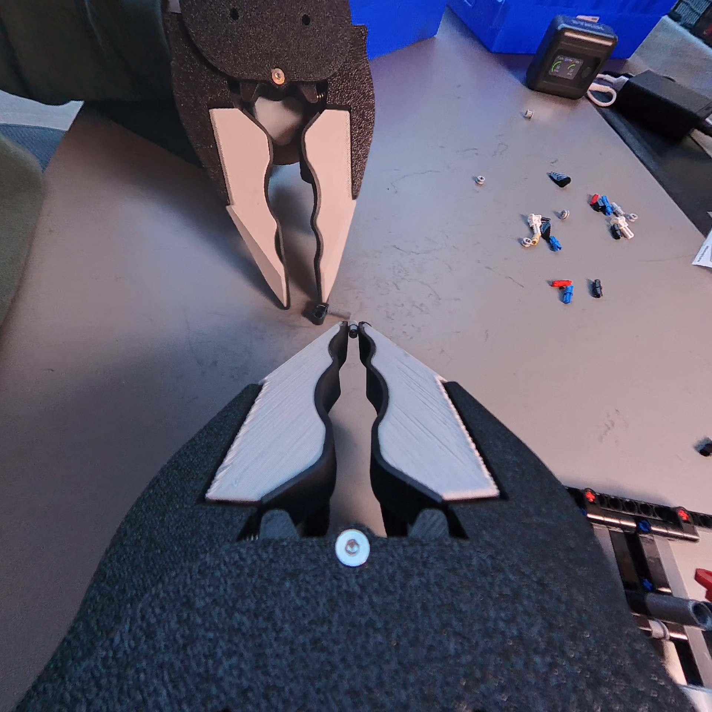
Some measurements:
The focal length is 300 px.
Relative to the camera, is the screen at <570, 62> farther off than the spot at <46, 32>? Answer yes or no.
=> Yes
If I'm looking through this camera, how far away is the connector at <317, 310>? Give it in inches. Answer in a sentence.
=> The range from the camera to the connector at <317, 310> is 7.6 inches.
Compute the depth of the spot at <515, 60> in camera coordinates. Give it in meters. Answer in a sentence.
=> The z-distance from the camera to the spot at <515, 60> is 0.433 meters.
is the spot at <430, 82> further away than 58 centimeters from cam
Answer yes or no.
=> No
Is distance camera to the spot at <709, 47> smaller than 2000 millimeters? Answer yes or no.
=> No
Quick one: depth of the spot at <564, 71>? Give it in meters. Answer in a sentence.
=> The z-distance from the camera to the spot at <564, 71> is 0.370 meters.
